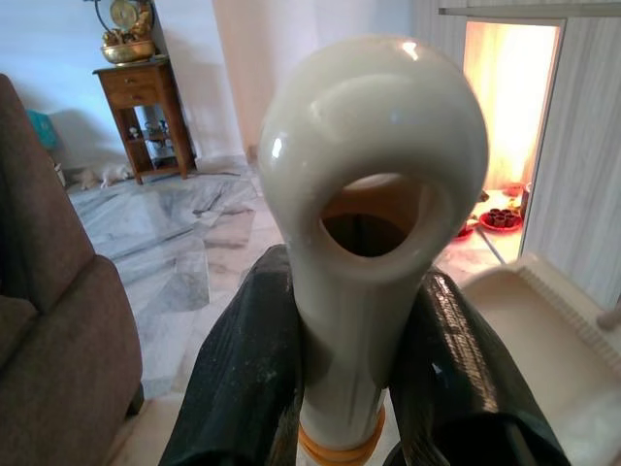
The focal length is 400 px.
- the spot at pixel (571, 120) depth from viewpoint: 88.8 centimetres
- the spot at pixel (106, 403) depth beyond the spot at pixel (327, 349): 72.3 centimetres
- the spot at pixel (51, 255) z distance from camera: 78.6 centimetres
